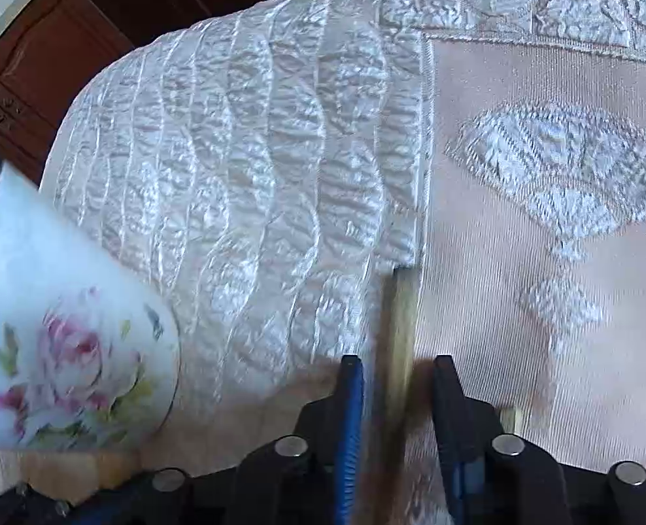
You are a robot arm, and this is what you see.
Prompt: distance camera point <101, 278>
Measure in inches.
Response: 5.7 inches

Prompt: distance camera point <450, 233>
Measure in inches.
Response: 4.9 inches

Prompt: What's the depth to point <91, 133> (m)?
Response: 0.251 meters

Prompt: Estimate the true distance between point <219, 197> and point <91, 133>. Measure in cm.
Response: 15.0 centimeters

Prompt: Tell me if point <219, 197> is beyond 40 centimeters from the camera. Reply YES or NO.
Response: NO

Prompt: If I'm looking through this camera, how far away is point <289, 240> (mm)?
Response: 161 millimeters

